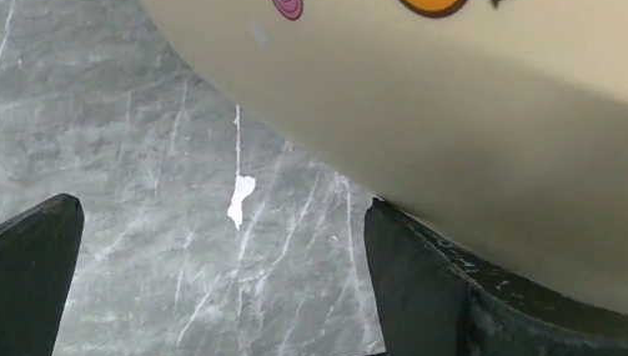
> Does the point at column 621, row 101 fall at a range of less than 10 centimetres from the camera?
Yes.
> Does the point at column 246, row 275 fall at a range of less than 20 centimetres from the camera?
No.
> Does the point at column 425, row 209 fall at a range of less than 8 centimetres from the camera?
No.
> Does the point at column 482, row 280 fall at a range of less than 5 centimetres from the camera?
No.
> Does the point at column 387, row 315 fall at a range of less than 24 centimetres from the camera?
Yes.
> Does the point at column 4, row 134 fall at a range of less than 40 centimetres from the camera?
Yes.
